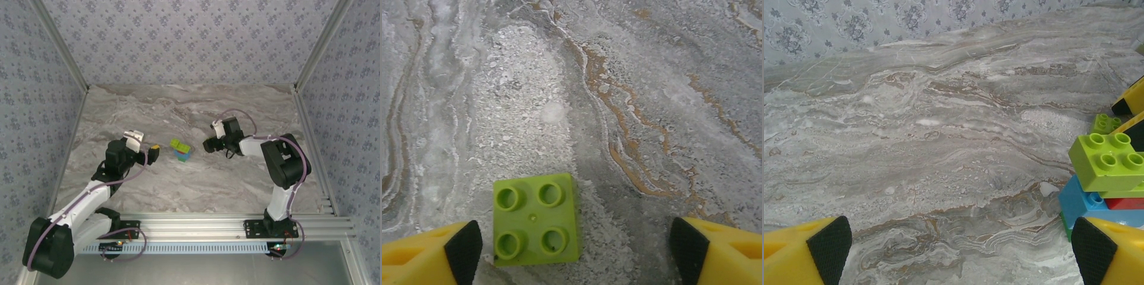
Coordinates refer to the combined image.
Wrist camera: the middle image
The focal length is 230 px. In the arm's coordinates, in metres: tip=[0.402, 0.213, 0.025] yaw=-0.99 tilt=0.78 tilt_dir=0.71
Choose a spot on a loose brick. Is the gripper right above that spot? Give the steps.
Loose brick: pixel (535, 218)
Going straight down, the gripper lands at: (575, 230)
Gap right in the image ~ -0.013 m
Gap up in the image ~ 0.005 m
Image right, in the arm's axes = (cos(yaw), sin(yaw)) = (cos(-0.99), sin(-0.99)) = (0.549, -0.836)
Image up, in the arm's axes = (-sin(yaw), cos(yaw)) = (0.836, 0.549)
Move = gap right * image right + gap up * image up = -0.013 * (0.549, -0.836) + 0.005 * (0.836, 0.549) = (-0.003, 0.014) m
New position = tip + move = (0.402, 0.213) + (-0.003, 0.014) = (0.399, 0.227) m
Distance to move = sqrt((-0.003)**2 + 0.014**2) = 0.014 m
Lined up (within 0.02 m)? 0.014 < 0.02, so yes
